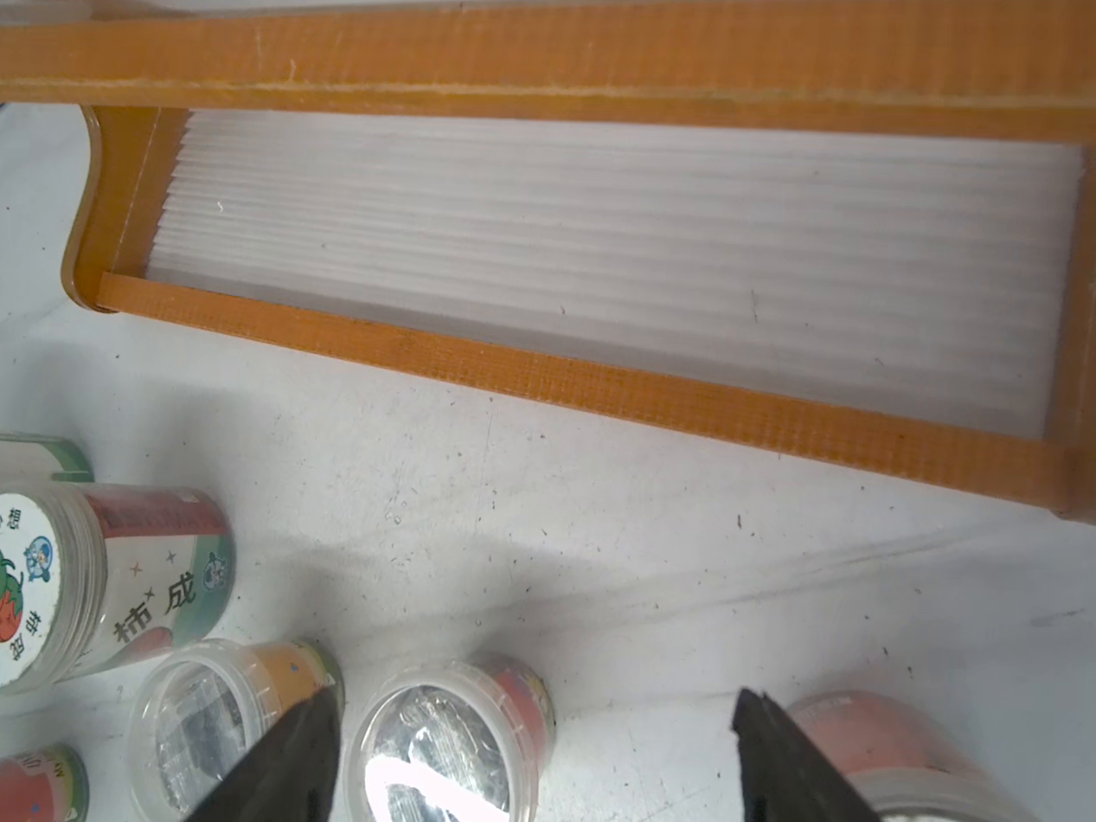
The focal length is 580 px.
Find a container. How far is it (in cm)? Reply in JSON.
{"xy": [86, 570], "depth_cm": 24.2}
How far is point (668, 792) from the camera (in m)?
0.232
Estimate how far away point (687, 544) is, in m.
0.243
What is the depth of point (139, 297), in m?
0.334
